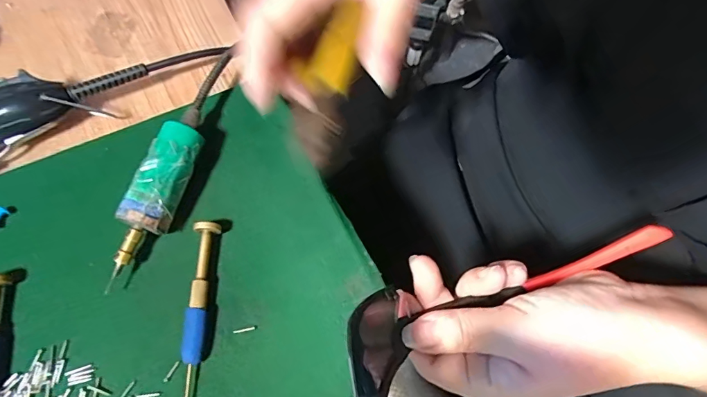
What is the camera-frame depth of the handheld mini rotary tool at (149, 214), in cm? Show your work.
Edge pixels: (189, 124), (108, 287)
True span across the view ≈ 10.8 cm
Span in pixels = √((189 − 108)² + (287 − 124)²) = 182 px
Focal length ≈ 450 px
Distance from the camera = focal length × true span / span in pixels = 450 × 10.8 / 182 = 26.7 cm
